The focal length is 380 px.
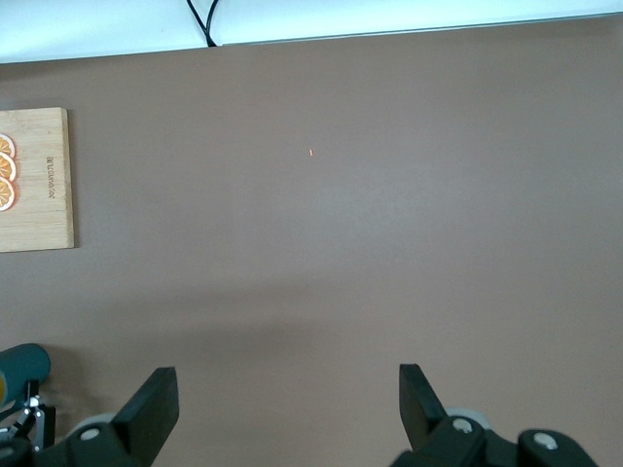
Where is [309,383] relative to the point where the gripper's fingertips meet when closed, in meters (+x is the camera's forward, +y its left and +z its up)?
(0.462, -0.003, -0.188)

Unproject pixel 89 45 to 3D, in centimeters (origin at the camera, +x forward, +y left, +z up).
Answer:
(64.2, 38.7, 32.7)

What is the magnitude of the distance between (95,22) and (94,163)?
0.785 feet

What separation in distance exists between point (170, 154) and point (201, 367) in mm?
365

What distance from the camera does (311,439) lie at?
0.624 metres

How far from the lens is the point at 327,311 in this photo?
0.628 m

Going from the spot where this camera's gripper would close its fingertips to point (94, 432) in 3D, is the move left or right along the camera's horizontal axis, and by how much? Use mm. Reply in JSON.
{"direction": "left", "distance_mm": 51}

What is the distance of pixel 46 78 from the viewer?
0.647m

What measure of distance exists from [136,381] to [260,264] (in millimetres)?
291

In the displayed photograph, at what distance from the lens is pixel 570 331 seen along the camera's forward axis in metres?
0.616

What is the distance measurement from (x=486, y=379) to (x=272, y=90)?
601 millimetres

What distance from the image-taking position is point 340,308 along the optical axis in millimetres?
627

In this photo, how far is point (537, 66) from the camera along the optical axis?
0.626 metres

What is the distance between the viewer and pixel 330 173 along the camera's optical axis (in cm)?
63.2

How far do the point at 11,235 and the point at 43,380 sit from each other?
25.2 centimetres

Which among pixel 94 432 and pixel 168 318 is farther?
pixel 168 318

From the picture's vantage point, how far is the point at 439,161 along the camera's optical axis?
62.7 cm

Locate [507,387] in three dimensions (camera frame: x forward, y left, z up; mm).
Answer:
(617, -320, -252)

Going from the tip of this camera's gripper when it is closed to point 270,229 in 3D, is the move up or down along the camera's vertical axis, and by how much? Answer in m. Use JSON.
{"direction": "up", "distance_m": 0.070}

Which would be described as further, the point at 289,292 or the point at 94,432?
the point at 289,292

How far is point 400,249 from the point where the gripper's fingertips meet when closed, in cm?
48.9

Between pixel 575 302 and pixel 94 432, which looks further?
pixel 575 302

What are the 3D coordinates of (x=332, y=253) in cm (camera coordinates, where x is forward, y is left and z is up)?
(62.9, -3.1, -3.1)

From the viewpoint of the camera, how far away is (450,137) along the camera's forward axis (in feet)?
2.059

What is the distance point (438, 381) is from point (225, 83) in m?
0.616
